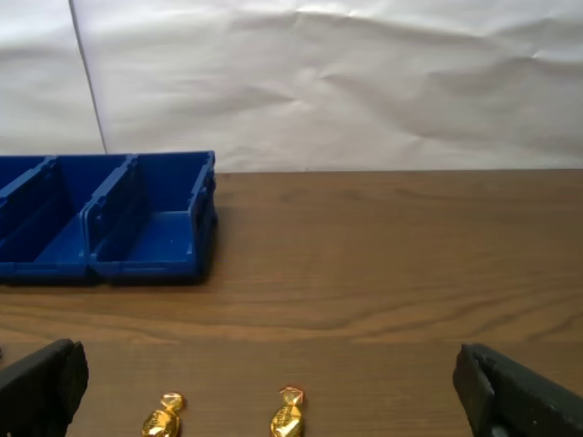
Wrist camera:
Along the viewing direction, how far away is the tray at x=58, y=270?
Around 35.8 centimetres.
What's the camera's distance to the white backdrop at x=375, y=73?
Around 55.1 centimetres.
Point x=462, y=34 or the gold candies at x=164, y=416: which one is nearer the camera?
The gold candies at x=164, y=416.
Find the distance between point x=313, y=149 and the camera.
Around 60.6 centimetres.
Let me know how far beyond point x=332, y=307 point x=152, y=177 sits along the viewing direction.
Around 12.2 centimetres.
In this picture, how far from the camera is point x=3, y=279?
Around 37.5 centimetres.
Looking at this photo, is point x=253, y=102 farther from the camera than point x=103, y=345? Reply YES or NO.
YES.
